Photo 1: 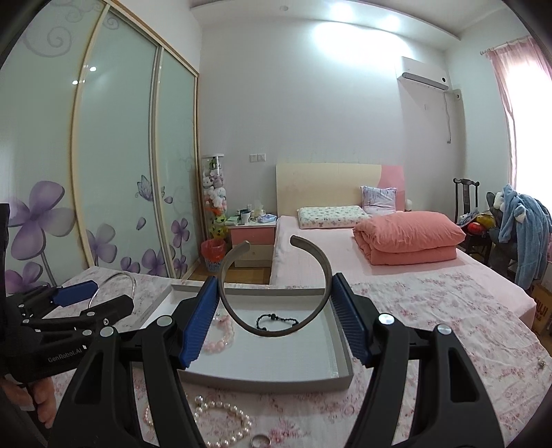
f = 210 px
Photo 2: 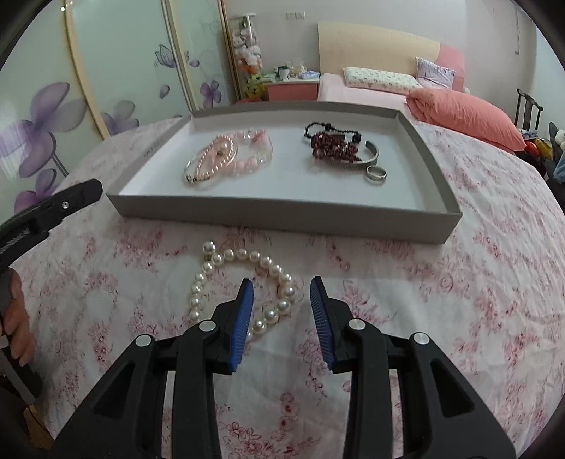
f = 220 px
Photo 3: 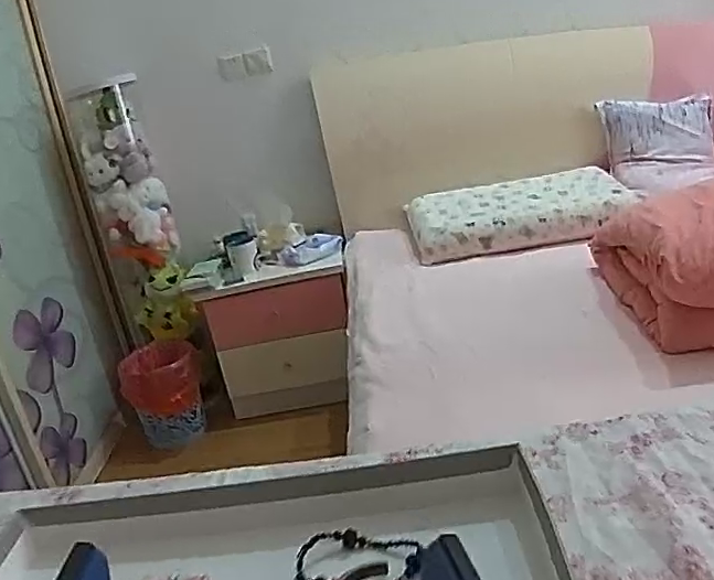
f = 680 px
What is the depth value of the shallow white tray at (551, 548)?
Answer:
30.2 cm
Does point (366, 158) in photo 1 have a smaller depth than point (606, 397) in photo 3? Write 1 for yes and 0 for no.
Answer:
0
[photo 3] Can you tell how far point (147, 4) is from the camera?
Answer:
213.1 cm
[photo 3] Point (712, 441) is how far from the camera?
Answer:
39.5 cm
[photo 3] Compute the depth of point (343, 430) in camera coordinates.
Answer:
198.9 cm
